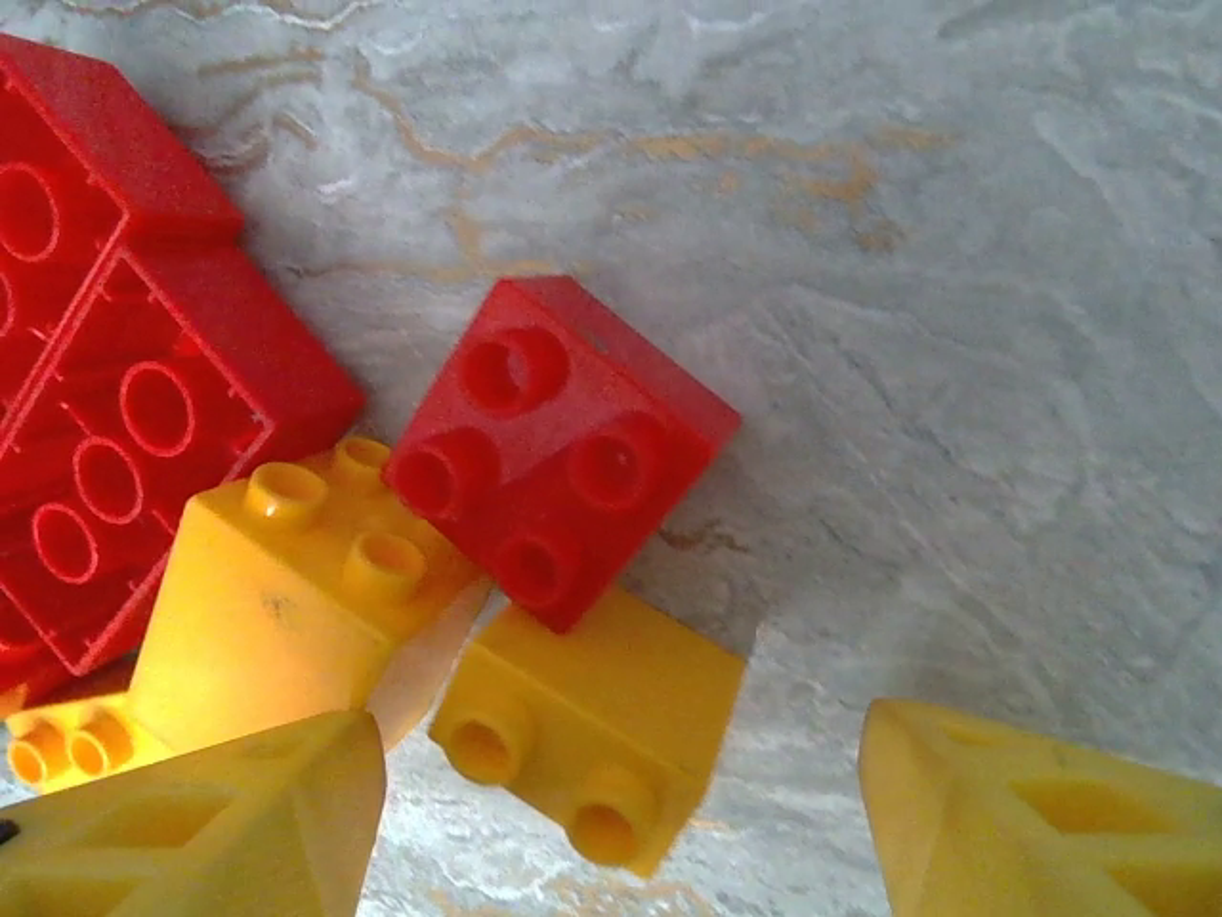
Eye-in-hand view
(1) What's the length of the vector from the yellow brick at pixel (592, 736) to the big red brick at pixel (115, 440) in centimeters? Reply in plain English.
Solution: A straight line from the yellow brick at pixel (592, 736) to the big red brick at pixel (115, 440) would be 7.8cm long.
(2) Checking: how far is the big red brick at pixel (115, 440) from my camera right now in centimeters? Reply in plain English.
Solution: In this image, the depth of the big red brick at pixel (115, 440) is roughly 10.4cm.
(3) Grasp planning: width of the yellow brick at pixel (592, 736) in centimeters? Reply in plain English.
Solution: To fit around the yellow brick at pixel (592, 736), the fingers should spread 3.1cm.
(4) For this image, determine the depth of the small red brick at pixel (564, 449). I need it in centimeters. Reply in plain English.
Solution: The camera sees the small red brick at pixel (564, 449) at a depth of 8.6cm.
